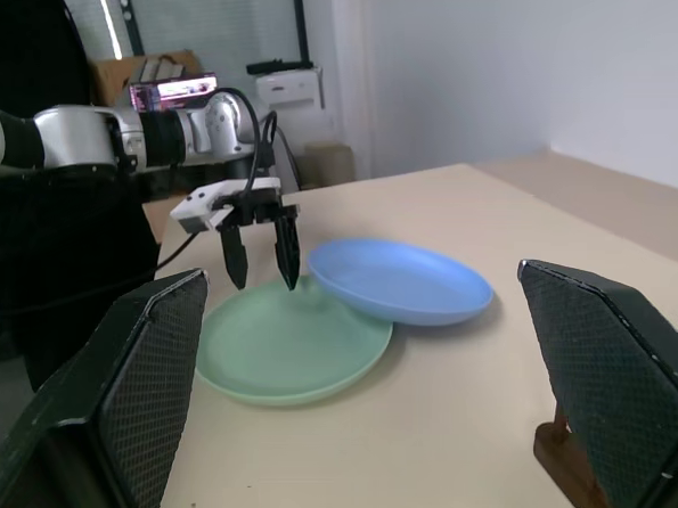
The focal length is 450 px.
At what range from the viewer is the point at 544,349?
0.096 m

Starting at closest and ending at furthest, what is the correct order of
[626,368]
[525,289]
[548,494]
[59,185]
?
[626,368] < [525,289] < [548,494] < [59,185]

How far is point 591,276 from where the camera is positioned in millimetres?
84

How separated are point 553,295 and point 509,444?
260 mm

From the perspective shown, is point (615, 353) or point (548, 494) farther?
point (548, 494)

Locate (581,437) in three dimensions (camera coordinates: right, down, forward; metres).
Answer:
(0.043, 0.033, 0.081)

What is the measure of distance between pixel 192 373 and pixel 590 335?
0.074 meters

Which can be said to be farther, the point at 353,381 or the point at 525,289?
the point at 353,381

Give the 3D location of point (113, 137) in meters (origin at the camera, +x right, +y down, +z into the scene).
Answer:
(-0.221, -0.115, 0.430)

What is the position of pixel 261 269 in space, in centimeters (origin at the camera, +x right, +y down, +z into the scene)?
(-10.1, 2.0, 58.4)

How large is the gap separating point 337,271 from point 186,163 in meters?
0.205

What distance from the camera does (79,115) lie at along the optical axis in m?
0.401

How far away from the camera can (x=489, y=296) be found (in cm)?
43.2

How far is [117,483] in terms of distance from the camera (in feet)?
0.196

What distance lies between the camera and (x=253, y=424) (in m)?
0.339

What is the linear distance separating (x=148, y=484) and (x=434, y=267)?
1.531 ft

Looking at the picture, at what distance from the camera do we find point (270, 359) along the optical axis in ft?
1.324

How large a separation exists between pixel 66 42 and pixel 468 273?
2.576 feet

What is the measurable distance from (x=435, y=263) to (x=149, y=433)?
18.46 inches

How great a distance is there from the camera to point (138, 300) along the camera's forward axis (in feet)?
0.243

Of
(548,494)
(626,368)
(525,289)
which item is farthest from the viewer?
(548,494)

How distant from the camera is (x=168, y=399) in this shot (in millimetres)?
75

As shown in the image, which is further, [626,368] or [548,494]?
[548,494]
